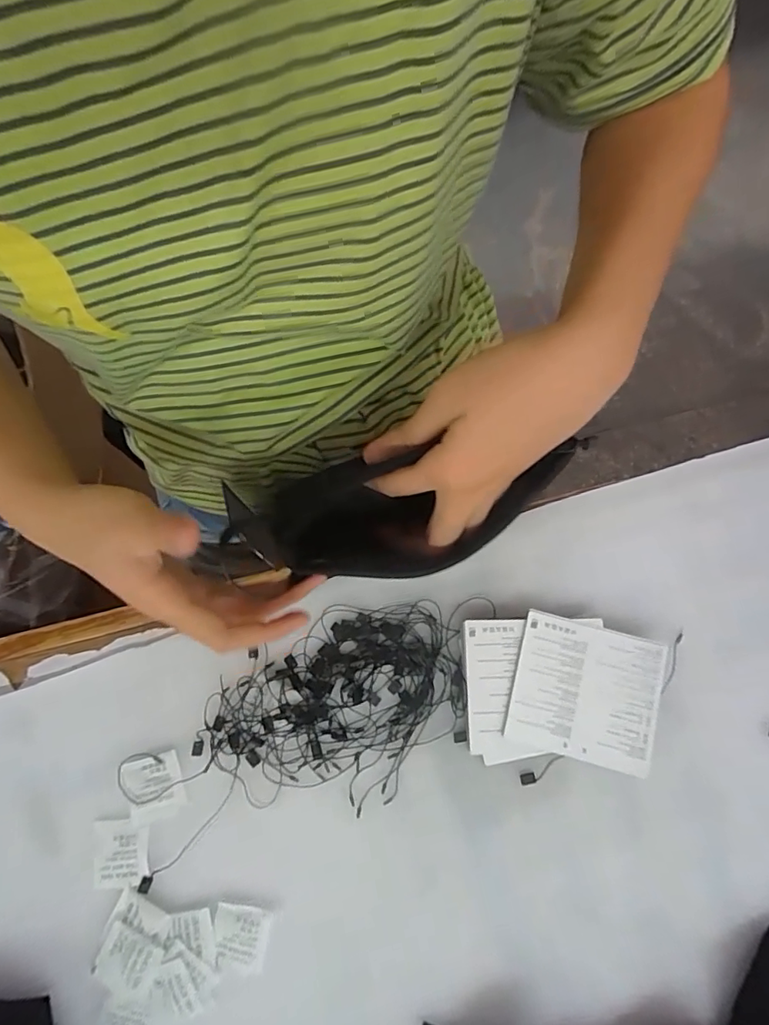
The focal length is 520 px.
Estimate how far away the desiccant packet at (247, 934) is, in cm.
35.1
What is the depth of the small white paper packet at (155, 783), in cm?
36.7
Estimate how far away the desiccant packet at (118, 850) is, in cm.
36.4
